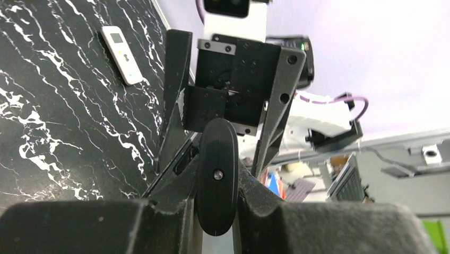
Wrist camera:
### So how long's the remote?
Roughly 0.133 m at its longest.

